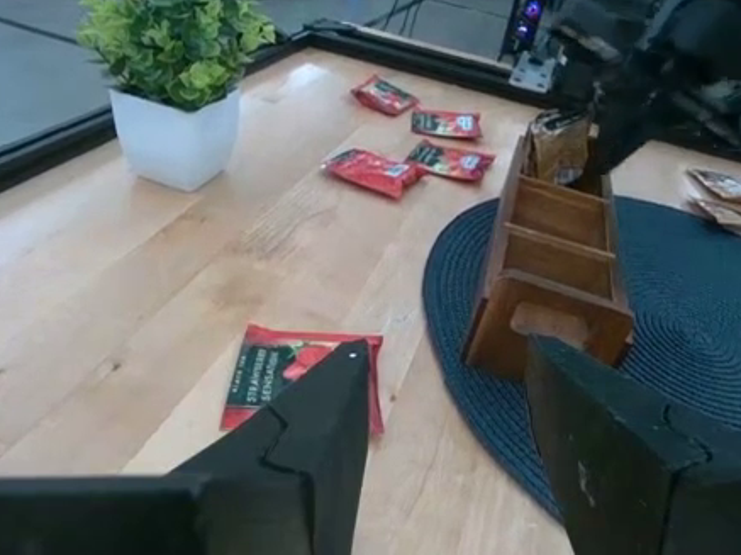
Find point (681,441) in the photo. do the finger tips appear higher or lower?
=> higher
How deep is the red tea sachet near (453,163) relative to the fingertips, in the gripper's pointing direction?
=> 41.9cm
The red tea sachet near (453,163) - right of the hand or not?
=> yep
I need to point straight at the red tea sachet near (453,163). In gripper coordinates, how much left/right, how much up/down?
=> right: 4.5cm, then down: 4.1cm
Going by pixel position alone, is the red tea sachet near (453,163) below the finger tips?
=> nope
